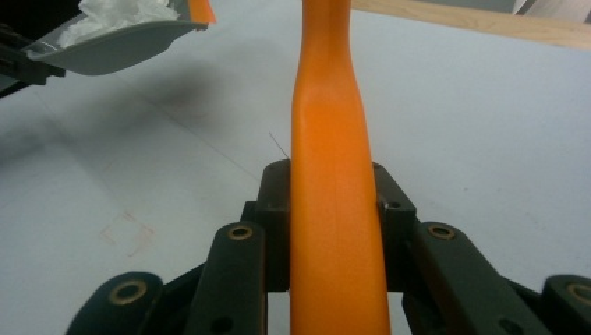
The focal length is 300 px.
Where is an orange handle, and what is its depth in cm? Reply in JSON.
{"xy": [338, 281], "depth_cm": 6.9}
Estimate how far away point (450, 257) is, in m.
0.062
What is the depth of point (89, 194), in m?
0.272
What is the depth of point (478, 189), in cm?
21.1
